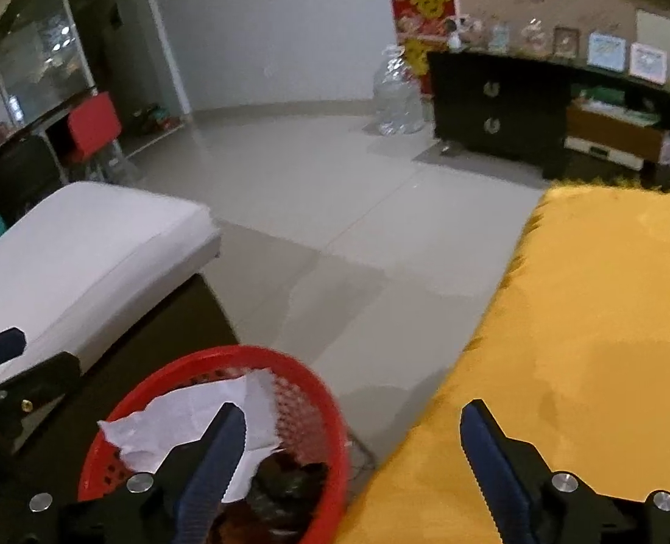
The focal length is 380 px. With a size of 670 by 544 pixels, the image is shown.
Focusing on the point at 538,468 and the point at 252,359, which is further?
the point at 252,359

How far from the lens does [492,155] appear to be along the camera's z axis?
53.41 inches

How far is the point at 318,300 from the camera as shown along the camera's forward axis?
915mm

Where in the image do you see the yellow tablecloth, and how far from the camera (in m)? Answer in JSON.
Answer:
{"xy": [631, 342], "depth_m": 0.215}

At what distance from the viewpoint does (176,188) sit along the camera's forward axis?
1865 mm

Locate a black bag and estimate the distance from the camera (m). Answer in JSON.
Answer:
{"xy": [290, 482], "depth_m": 0.214}

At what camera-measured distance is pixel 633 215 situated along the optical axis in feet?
1.079

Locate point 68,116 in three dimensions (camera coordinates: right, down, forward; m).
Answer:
(-1.539, -0.953, 1.637)

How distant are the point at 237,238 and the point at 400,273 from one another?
1.994 ft

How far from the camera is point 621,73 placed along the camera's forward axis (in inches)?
31.24

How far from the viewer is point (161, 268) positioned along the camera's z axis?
1.480ft

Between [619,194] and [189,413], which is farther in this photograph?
[619,194]

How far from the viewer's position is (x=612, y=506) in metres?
0.056

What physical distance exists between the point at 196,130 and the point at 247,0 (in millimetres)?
1221

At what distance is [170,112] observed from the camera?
136.59 inches

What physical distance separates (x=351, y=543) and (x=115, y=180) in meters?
2.757

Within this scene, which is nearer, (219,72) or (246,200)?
(246,200)

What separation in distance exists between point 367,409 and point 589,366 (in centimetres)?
49.4

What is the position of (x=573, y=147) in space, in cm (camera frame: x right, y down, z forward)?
(81.1, -45.8, 106.5)
